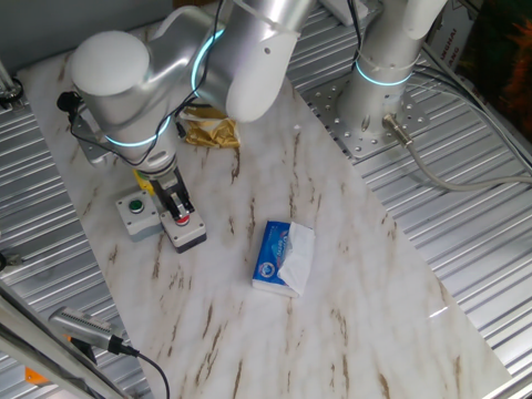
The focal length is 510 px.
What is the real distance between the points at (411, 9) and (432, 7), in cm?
5.0
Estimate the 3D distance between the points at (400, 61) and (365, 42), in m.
0.082
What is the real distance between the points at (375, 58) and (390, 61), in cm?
3.2
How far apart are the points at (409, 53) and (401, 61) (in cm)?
2.1
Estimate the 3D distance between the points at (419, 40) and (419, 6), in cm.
11.9
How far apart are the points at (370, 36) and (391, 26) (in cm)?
6.2
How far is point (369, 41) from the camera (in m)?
1.029
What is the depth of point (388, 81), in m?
1.082
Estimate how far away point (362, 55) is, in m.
1.069
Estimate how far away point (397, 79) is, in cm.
108.2
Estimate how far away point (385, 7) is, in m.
0.947
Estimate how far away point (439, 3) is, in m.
0.930
